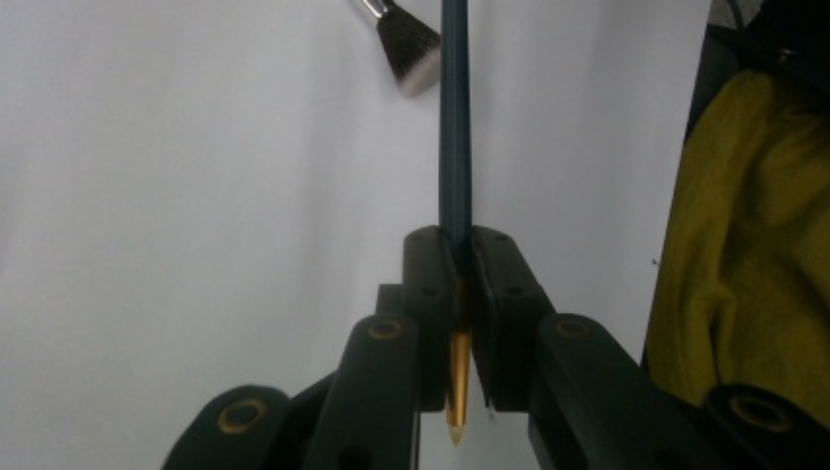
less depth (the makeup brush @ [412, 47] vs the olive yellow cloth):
The makeup brush.
